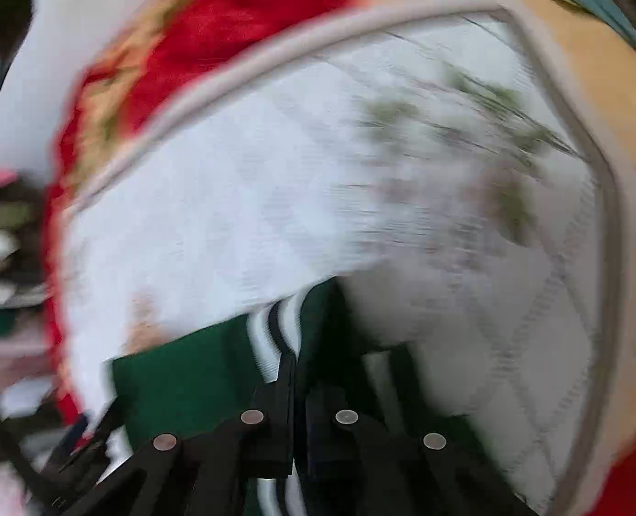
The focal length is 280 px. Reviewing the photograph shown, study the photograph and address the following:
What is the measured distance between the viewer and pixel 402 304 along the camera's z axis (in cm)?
15.1

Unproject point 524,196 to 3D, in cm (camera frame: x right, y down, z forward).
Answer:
(10.9, -3.6, 11.7)

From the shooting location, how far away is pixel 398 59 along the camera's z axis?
157 millimetres

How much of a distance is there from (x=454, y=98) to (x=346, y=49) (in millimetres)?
100

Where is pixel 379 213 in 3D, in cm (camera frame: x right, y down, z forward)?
(3.6, -2.6, 16.1)

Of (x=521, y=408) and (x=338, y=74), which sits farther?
(x=338, y=74)

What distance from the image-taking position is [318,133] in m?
0.18

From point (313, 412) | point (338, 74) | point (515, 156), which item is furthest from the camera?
point (338, 74)

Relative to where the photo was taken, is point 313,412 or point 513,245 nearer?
point 313,412

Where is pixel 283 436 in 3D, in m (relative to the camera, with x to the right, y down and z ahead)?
(-0.010, 0.050, 0.068)

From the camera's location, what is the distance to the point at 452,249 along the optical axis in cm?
13.9

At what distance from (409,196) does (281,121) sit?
121 millimetres

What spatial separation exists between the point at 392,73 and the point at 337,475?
8.53 inches

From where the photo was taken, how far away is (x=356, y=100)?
0.17 metres

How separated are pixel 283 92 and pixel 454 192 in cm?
16.0

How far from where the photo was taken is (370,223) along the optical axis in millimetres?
164

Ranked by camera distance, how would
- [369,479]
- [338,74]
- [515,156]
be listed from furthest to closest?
[338,74]
[515,156]
[369,479]

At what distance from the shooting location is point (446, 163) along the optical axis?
0.14 meters

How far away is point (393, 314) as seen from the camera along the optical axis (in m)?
0.15

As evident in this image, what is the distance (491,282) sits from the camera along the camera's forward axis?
12.7 centimetres

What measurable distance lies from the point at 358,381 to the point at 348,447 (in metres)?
0.06

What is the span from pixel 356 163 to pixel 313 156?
0.111ft
